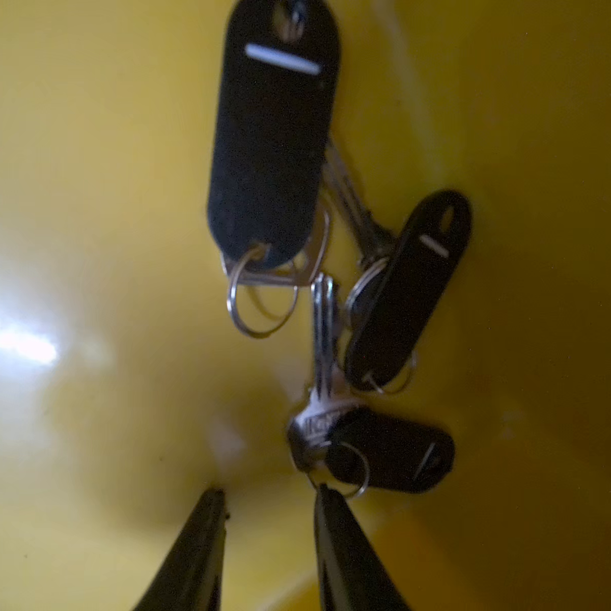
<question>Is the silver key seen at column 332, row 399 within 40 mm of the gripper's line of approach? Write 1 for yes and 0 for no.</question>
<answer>1</answer>
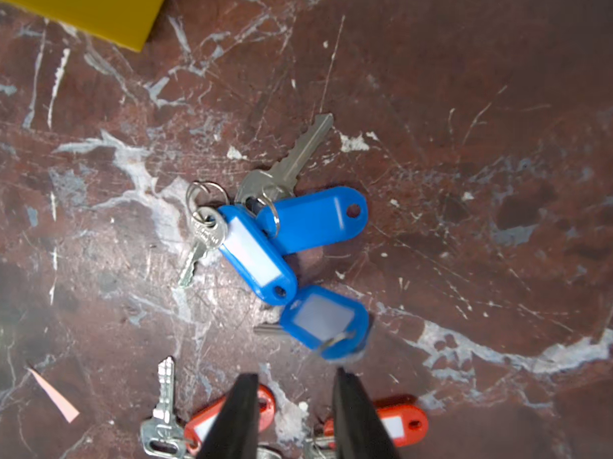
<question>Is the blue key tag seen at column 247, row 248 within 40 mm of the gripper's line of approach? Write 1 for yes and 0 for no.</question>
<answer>1</answer>
